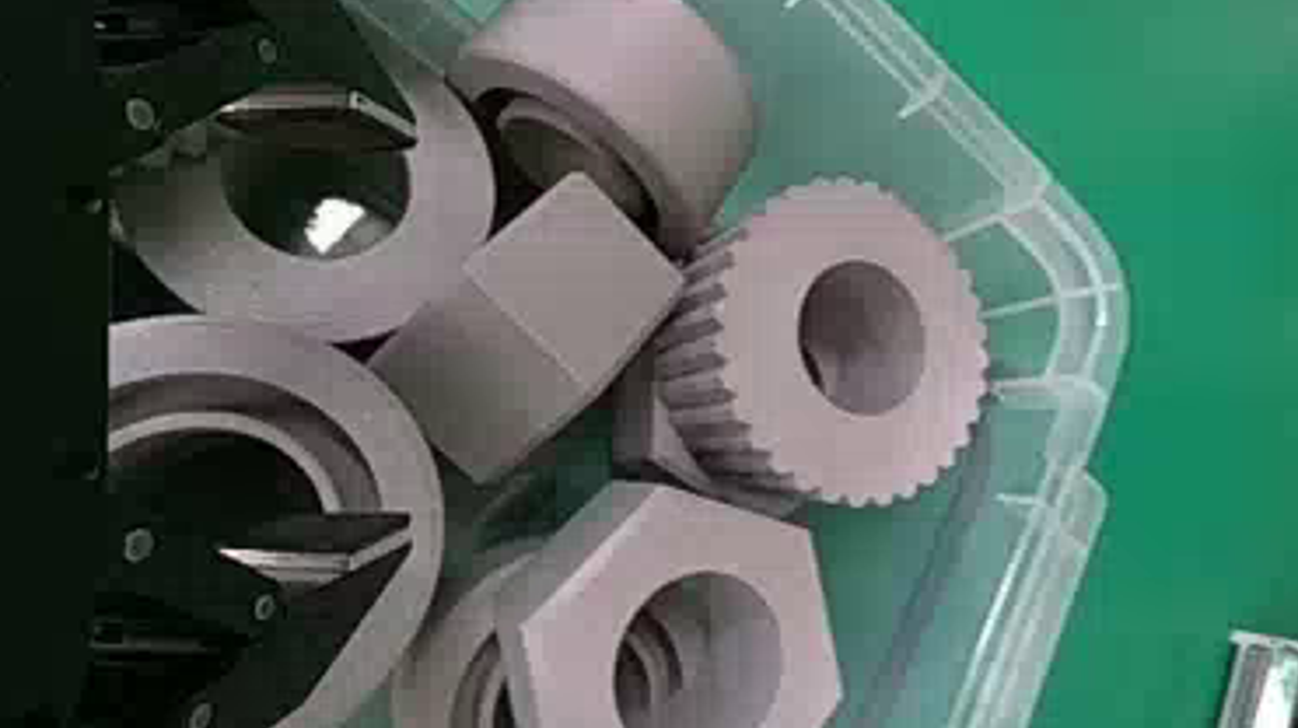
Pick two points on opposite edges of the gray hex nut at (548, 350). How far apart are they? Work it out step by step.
Physical size ≈ 4.9 cm
Endpoints: (466, 264), (594, 398)
Size in the image = √((594 - 466)² + (398 - 264)²) = 185 px
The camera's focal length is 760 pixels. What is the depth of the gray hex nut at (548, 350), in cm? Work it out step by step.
Distance = focal length × physical size / size in the image = 760 × 4.9 / 185 = 20.1 cm
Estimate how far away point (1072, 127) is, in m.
0.475
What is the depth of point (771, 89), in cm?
25.1
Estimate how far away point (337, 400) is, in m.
0.177
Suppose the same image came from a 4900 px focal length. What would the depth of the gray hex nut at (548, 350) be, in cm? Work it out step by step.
Distance = focal length × physical size / size in the image = 4900 × 4.9 / 185 = 129.8 cm
